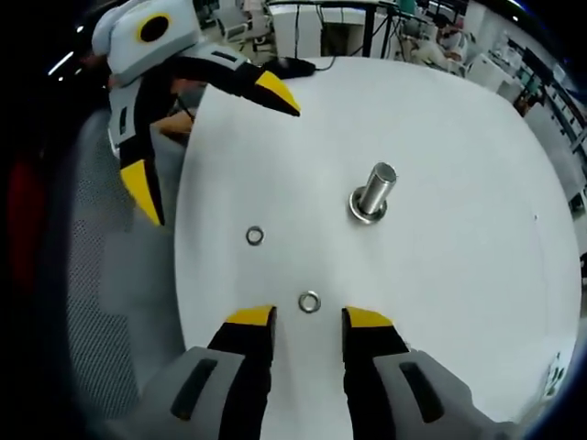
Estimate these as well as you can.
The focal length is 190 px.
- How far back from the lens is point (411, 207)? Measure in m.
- around 0.181 m
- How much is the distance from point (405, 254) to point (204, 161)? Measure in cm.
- around 25.8 cm
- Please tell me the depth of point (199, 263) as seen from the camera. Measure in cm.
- around 17.5 cm
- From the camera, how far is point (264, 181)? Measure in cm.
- around 20.3 cm
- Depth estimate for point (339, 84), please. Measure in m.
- around 0.271 m
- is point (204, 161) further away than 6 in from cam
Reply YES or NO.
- YES
